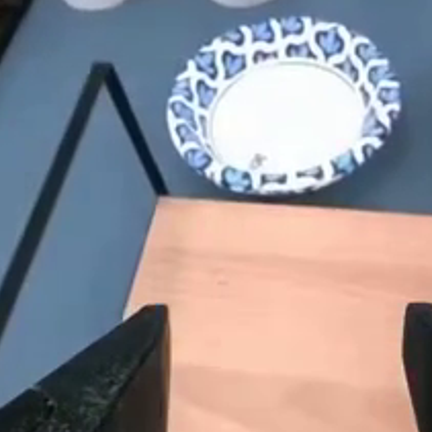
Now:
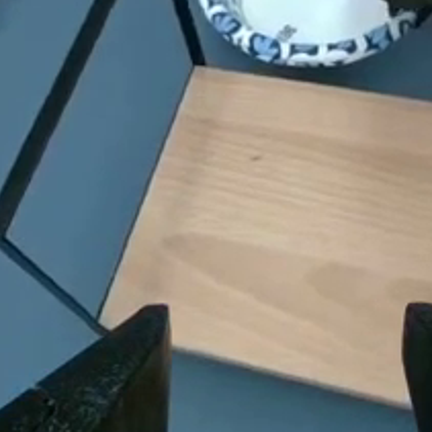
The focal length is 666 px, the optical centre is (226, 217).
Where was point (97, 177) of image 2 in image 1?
[73, 310]
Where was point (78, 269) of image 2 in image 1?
hidden
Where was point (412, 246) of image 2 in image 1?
[382, 356]
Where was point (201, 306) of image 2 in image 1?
out of view
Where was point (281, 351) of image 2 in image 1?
out of view
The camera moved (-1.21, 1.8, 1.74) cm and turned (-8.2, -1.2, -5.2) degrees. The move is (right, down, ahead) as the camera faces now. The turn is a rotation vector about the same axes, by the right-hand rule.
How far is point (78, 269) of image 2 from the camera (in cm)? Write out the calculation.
Same point in image 1: hidden, so can't triangulate
Depth by eye ≈ 46.8 cm
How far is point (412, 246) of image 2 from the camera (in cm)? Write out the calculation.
Same point in image 1: (382, 356)
Lens distortion: small
Without the rotation = (382, 356) rotated by (8.2, 1.2, 5.2) degrees = (385, 273)
Disparity in x = 385 - 412 = -27 px
Pixels from centre = 385 - 226 = 159 px
Depth = (focal length · move right - pixels from centre · move ahead) / disparity = (666 · (-1.21) - 159 · 1.74) / (-27) = (-805.86 - 276.66) / (-27) = -1082.52 / (-27) = 40.1 cm
